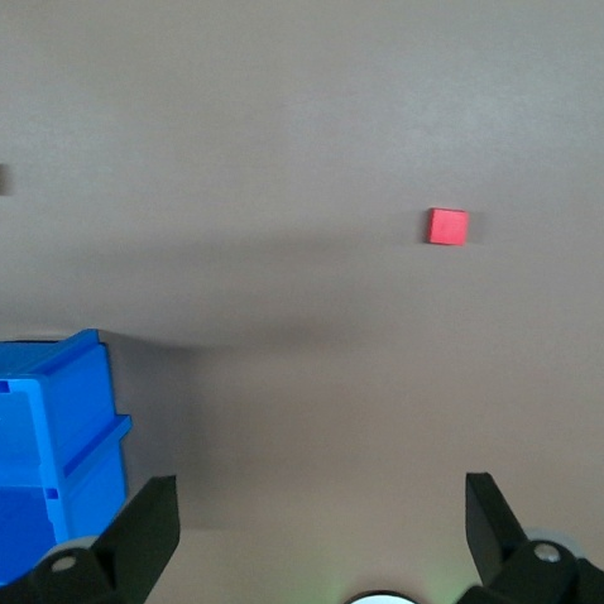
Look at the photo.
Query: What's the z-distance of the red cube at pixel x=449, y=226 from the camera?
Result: Its depth is about 515 millimetres.
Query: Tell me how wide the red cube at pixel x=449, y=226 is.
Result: About 43 millimetres, judging by the image.
